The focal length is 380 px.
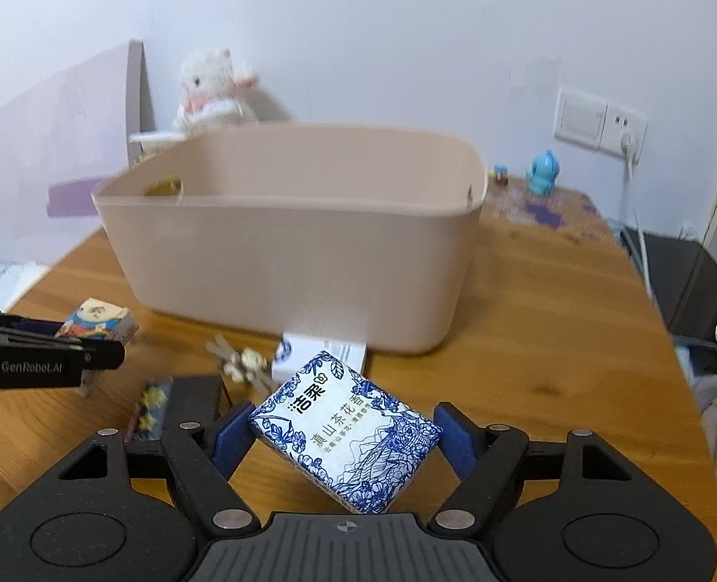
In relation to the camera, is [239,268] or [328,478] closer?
[328,478]

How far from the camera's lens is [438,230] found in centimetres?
19.5

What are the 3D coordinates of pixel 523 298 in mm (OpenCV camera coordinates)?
(154, 5, 328)

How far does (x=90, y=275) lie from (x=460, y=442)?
1.438ft

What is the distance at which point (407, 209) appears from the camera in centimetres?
18.7

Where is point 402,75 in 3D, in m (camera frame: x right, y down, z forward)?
(0.076, -0.364, 0.557)

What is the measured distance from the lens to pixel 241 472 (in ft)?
0.629

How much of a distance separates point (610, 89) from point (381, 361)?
60.8 cm

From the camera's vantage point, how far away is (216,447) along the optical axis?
9.3 centimetres

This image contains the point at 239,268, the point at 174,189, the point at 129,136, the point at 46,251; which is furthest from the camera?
the point at 46,251

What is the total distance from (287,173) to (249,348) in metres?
0.214

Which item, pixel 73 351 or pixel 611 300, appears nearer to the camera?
pixel 73 351

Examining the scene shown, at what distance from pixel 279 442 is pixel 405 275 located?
127 mm

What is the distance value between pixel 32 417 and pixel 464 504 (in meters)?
0.320

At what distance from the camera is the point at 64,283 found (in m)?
0.352

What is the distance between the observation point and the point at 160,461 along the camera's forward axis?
7.8cm

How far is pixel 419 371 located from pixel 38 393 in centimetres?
31.4

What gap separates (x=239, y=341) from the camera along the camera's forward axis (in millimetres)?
278

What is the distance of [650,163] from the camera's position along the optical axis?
1.673 ft

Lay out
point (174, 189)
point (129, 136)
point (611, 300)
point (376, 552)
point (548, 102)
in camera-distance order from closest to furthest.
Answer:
point (376, 552), point (611, 300), point (174, 189), point (548, 102), point (129, 136)

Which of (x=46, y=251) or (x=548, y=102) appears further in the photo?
(x=46, y=251)

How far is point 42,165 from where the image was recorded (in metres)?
0.690

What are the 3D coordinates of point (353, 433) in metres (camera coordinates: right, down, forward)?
(-0.002, 0.047, 0.117)
